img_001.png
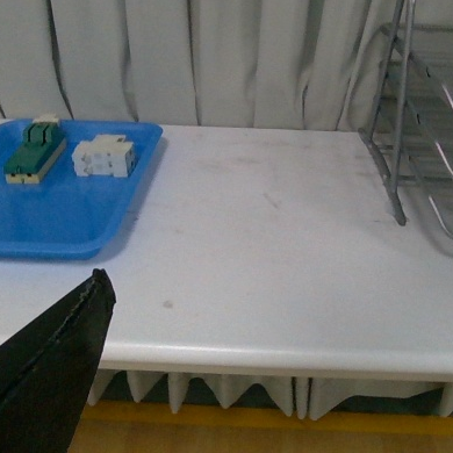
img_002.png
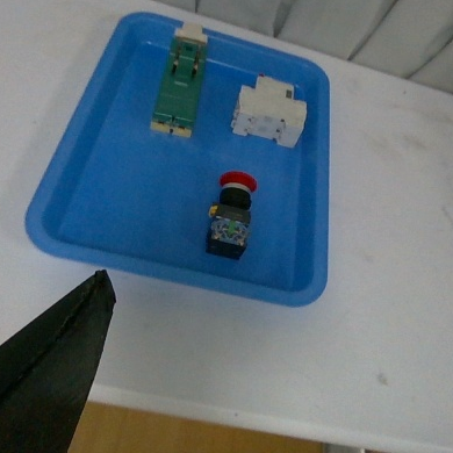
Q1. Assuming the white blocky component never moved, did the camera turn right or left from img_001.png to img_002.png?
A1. Left

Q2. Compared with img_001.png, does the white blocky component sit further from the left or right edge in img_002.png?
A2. Left

